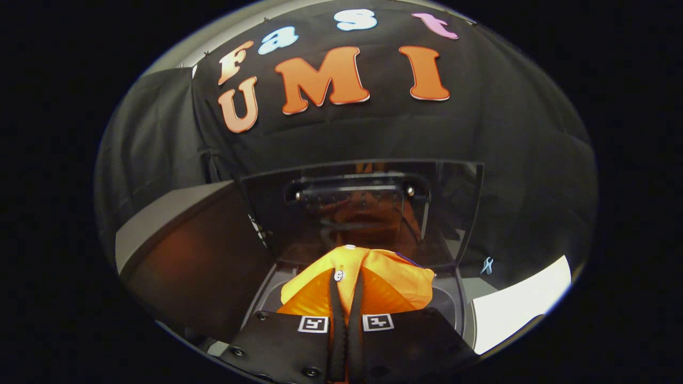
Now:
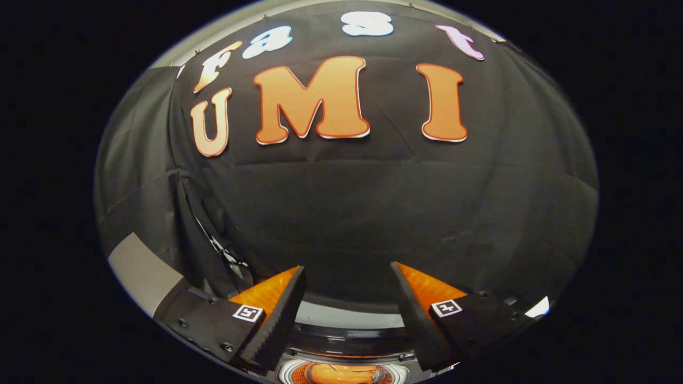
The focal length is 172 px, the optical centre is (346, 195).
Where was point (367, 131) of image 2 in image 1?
[368, 96]
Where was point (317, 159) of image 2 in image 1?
[332, 120]
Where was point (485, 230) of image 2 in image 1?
[486, 179]
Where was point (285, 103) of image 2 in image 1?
[303, 83]
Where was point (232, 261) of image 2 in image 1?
[258, 230]
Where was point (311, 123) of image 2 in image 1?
[325, 95]
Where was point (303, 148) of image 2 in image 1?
[320, 113]
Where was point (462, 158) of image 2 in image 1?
[449, 112]
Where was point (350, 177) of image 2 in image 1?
[360, 131]
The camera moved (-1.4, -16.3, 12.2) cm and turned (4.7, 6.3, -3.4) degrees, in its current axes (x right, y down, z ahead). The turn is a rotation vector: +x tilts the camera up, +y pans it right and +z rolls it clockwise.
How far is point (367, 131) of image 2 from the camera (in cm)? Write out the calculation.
Match in image 1: (368, 96)
Lens distortion: too large to triangulate
Depth by eye: about 44.7 cm
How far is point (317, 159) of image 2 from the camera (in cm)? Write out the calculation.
Match in image 1: (332, 120)
Lens distortion: too large to triangulate
Depth by eye: about 50.2 cm
